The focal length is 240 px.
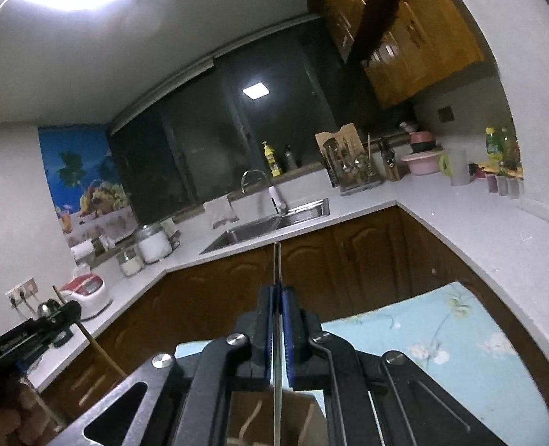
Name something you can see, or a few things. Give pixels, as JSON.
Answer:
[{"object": "thin silver metal utensil handle", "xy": [277, 266]}]

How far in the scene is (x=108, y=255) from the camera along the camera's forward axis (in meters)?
1.55

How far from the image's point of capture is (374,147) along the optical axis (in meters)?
1.41

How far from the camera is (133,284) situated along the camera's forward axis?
1340mm

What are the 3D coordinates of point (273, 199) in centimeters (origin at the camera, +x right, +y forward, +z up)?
(-0.6, 162.1, 15.5)

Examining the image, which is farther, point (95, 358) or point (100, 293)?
point (100, 293)

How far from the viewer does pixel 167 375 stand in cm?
5.6

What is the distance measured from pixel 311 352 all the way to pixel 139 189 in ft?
8.22

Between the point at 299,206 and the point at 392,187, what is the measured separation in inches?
26.30

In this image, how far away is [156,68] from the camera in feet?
5.00

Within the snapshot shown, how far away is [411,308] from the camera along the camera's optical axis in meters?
0.45

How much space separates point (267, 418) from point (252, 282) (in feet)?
3.72

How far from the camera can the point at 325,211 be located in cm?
131.4

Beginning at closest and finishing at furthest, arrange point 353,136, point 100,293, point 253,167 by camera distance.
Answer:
point 100,293
point 353,136
point 253,167

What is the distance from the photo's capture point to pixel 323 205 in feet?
4.81

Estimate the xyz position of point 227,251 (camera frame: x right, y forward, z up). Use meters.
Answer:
(-0.261, 1.314, -0.160)

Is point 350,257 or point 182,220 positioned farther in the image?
point 182,220

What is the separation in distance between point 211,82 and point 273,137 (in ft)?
2.50
